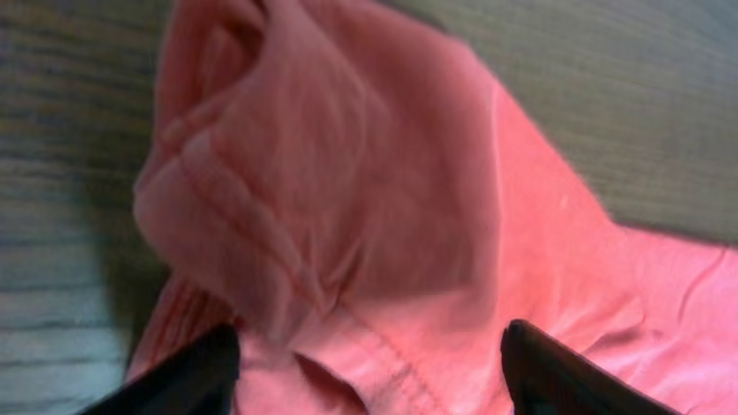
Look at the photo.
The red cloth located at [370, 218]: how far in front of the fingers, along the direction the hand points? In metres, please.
0.034

